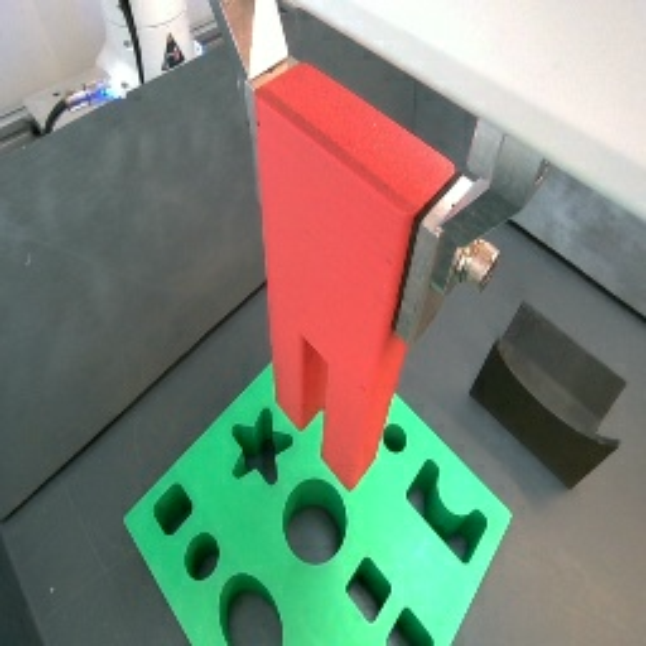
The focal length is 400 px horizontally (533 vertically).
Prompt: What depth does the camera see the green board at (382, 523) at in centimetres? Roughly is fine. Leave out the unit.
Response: 32

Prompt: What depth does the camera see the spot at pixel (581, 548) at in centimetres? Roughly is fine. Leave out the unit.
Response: 36

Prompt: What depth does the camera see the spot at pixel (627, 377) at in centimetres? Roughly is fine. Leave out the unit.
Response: 45

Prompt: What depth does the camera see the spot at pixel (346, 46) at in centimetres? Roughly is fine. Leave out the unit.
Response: 53

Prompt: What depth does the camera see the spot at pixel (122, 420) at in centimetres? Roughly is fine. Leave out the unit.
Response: 41

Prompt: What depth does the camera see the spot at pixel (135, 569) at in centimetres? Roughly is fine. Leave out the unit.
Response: 34

